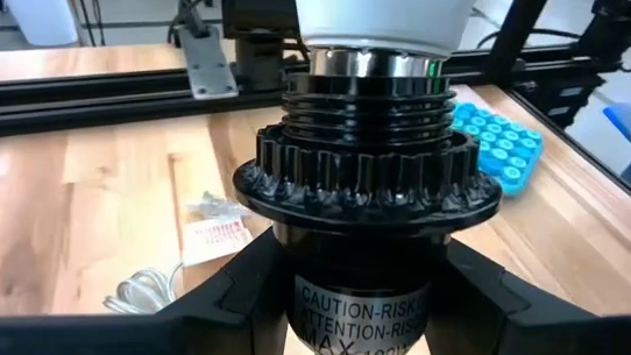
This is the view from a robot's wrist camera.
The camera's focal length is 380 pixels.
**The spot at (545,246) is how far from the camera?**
0.355m.

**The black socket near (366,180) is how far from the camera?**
0.066m.

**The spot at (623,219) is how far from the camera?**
0.395m.

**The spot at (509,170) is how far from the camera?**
0.384m.

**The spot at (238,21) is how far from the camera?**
0.372m.

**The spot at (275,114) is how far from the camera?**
0.447m.

